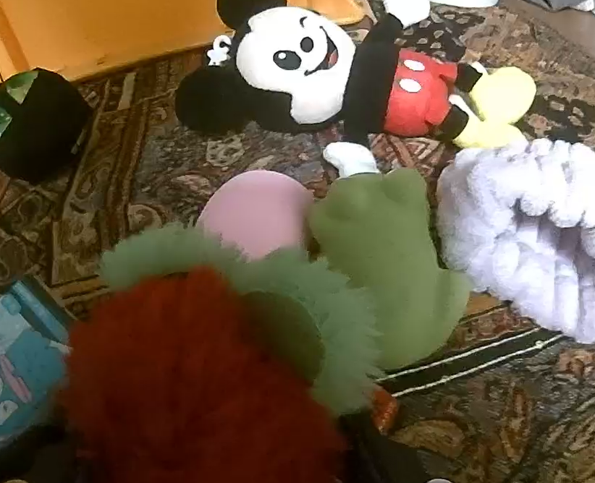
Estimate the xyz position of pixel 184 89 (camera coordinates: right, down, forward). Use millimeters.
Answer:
(-53, -76, 205)

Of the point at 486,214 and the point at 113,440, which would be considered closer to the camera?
the point at 113,440

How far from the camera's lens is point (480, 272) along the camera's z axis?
0.138 metres

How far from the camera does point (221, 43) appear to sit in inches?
8.77

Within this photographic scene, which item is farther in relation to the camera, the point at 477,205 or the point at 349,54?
the point at 349,54

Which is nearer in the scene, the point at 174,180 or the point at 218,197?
the point at 218,197

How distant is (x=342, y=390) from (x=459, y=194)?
77 millimetres

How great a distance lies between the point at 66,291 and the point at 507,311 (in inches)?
6.80

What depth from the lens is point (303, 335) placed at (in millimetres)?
90

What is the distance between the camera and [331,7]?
29.1 centimetres

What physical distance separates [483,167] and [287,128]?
112 mm

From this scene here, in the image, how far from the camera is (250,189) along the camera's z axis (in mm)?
146

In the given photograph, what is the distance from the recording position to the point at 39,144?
0.633ft

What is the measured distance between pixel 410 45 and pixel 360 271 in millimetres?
222

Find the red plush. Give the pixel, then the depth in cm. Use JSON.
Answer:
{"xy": [198, 417], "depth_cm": 7.7}

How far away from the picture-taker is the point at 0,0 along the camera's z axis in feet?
0.730

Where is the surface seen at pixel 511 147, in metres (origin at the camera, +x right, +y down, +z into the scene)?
(0.075, -0.033, 0.139)

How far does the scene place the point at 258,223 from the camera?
0.454ft
